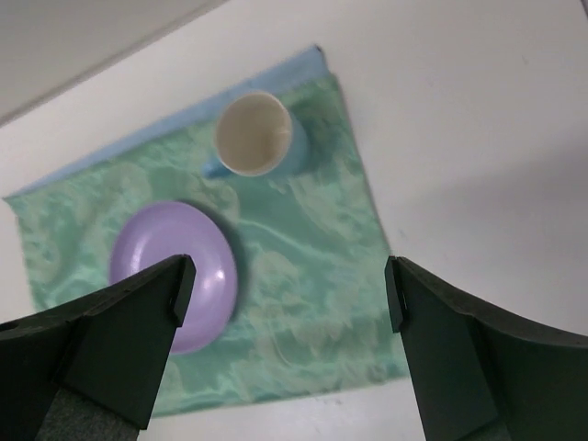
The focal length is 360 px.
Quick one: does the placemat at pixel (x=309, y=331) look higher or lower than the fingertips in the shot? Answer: Lower.
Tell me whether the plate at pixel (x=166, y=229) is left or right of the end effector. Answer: Left.
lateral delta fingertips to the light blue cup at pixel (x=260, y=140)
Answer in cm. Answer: 4 cm to the left.
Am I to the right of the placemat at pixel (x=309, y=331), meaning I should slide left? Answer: No.
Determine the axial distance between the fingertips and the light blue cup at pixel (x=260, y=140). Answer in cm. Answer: 25 cm.
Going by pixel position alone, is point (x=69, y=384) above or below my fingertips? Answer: Below.
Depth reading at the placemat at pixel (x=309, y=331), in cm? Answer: 43 cm.
